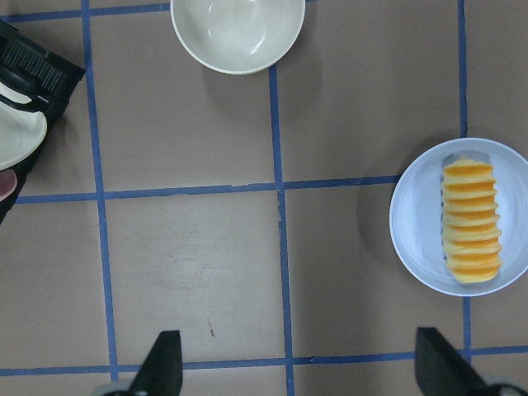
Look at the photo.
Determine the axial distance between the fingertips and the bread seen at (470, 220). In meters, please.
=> 0.301 m
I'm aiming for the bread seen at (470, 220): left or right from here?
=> right
